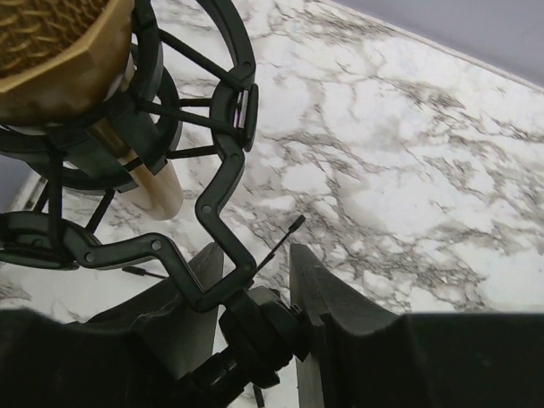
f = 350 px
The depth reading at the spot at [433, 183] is forty-four centimetres.
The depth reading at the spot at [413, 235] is forty-two centimetres.
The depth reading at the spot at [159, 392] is seven centimetres.
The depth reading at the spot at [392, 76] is forty-seven centimetres.
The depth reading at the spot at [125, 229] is thirty-eight centimetres.
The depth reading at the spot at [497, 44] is forty-six centimetres.
